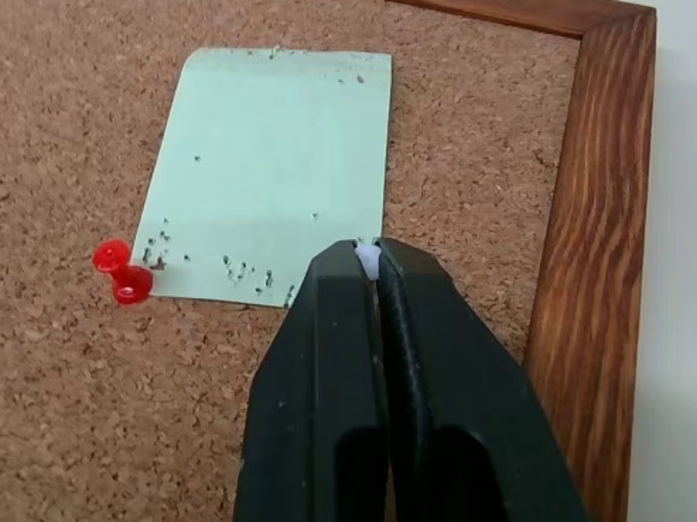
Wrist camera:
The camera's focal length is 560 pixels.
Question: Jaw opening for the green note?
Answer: 5.1 centimetres

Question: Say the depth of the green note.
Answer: 11.8 centimetres

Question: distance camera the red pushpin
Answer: 10.5 centimetres

